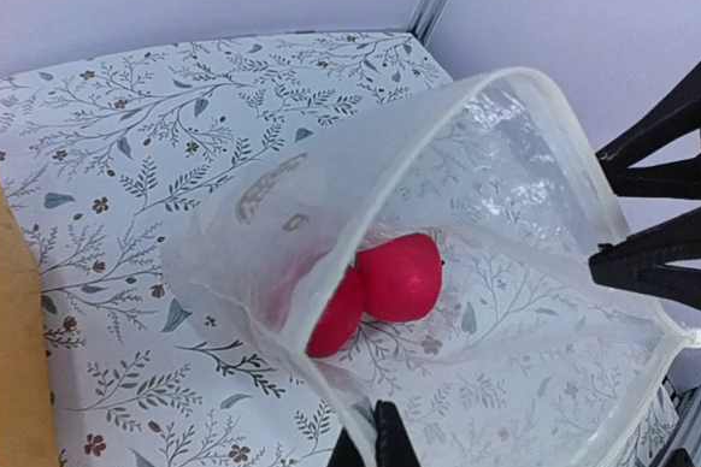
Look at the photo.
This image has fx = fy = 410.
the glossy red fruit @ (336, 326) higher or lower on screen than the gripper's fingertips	higher
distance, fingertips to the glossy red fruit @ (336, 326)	0.175 m
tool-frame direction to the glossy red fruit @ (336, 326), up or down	down
